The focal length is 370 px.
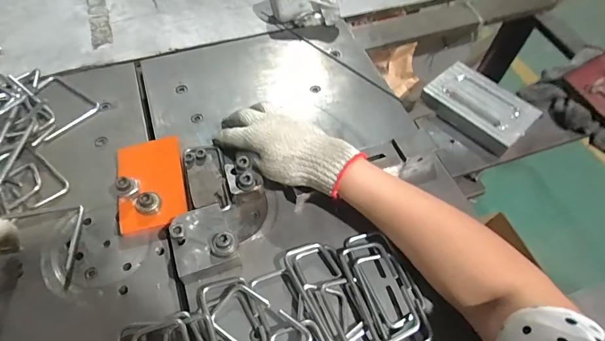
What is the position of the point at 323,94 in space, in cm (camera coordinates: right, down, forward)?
(3.2, -11.6, 56.7)

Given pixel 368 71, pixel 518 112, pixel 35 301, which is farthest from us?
pixel 368 71

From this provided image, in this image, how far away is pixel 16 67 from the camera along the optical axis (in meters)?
0.57

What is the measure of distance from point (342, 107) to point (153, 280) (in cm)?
34.1

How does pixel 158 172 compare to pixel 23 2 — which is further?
pixel 23 2

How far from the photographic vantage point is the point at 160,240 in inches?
16.85

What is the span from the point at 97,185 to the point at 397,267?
37.4cm

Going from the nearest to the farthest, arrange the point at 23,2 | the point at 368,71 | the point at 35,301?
the point at 35,301 → the point at 368,71 → the point at 23,2

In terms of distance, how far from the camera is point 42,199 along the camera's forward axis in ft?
1.47

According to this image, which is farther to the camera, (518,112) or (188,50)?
(188,50)

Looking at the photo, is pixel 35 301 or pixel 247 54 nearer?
pixel 35 301

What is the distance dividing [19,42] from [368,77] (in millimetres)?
564

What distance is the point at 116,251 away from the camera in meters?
0.42

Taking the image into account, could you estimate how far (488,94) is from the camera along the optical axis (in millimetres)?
552

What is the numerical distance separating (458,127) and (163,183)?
0.41 m

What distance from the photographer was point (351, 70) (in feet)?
1.96

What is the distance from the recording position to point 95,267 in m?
0.41

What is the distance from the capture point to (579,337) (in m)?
0.28

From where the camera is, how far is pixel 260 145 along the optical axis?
0.43 metres

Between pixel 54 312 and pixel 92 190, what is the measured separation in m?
0.14

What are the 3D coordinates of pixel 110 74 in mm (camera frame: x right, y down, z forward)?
(-295, -148, 574)

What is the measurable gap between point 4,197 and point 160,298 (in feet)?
0.76

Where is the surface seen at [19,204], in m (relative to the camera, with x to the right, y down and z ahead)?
(-0.334, 0.040, 0.439)
